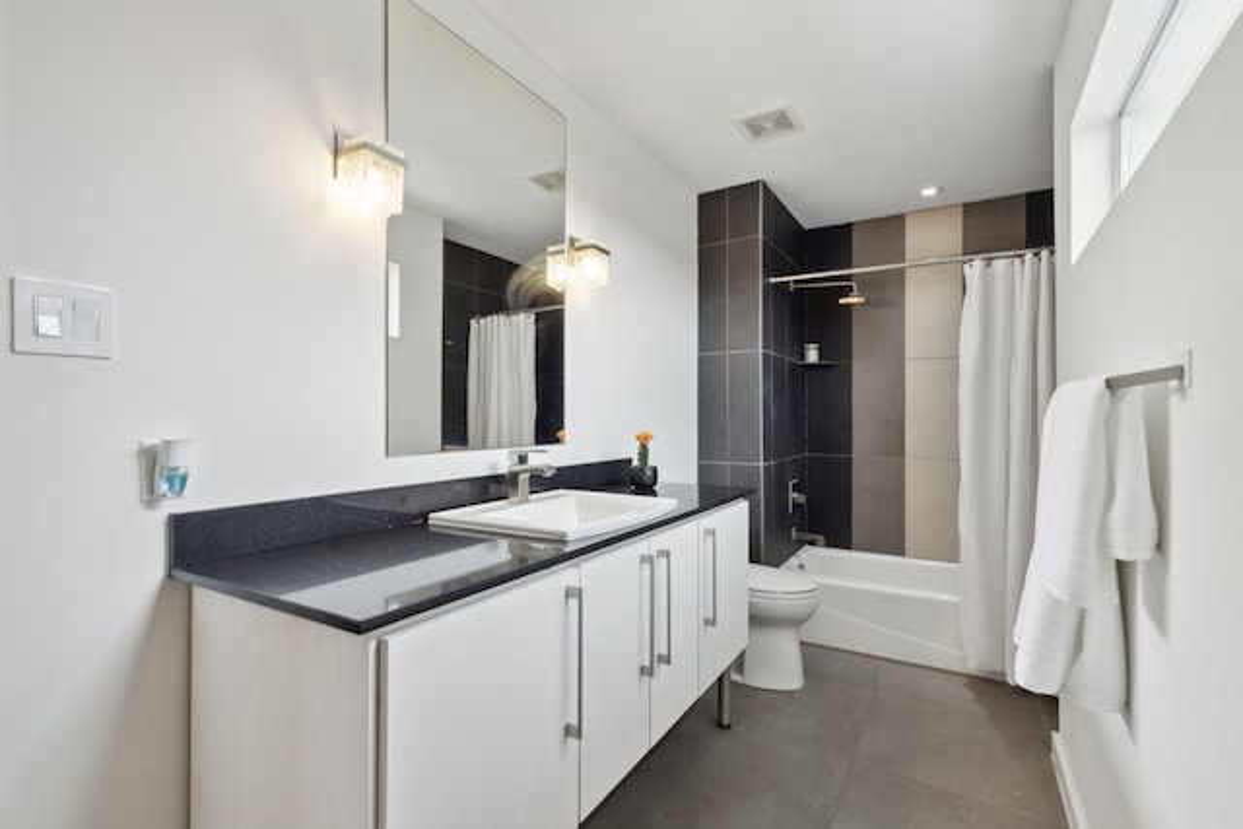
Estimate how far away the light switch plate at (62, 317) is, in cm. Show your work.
Opposite edges: (11, 318), (115, 318)
Actual size ≈ 17.5 cm
Size in the image = 115 − 11 = 104 px
Focal length ≈ 580 px
Depth = focal length × actual size / size in the image = 580 × 17.5 / 104 = 97.6 cm
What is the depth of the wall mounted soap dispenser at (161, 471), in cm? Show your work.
Opposite edges: (165, 438), (165, 501)
Actual size ≈ 11.8 cm
Size in the image = 501 − 438 = 63 px
Depth = focal length × actual size / size in the image = 580 × 11.8 / 63 = 108.6 cm
